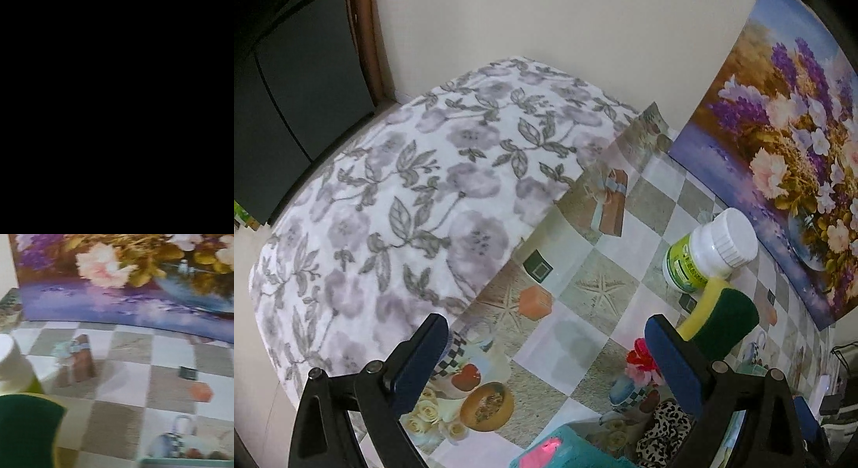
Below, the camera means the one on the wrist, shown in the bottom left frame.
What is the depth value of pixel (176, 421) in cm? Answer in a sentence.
It's 24.9 cm away.

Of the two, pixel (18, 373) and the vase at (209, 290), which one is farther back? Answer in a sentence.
The vase at (209, 290), it's more distant.

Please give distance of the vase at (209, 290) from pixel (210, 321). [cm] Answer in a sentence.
It comes to 5.0 cm.

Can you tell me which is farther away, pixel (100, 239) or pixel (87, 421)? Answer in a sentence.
Pixel (100, 239), it's more distant.

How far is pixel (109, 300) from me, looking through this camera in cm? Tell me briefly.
36.0 cm or so.

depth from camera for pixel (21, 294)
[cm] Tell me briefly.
Depth: 37.8 cm.

